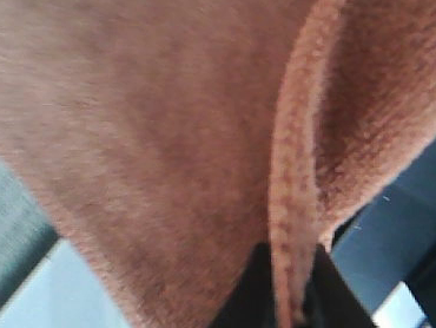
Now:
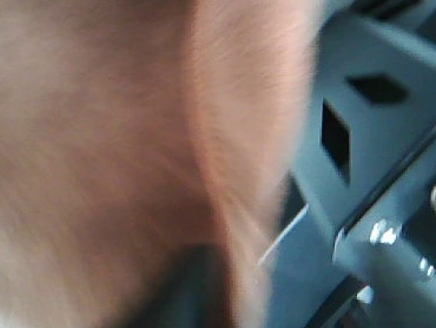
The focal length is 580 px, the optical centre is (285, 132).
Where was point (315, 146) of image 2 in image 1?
out of view
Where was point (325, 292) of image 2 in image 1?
out of view
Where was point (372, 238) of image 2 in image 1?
out of view
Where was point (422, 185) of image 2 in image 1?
out of view
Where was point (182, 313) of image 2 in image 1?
on the gripper
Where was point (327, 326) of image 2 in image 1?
out of view
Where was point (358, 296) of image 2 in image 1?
out of view
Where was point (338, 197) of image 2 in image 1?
out of view
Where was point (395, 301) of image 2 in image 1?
on the gripper
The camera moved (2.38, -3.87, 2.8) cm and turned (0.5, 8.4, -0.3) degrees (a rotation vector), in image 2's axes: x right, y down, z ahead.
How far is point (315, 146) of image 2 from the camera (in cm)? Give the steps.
Match in image 1: out of view, so can't triangulate
Depth by eye ~ 29.5 cm
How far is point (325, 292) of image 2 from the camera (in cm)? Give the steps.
Match in image 1: out of view, so can't triangulate
Depth by eye ~ 35.6 cm
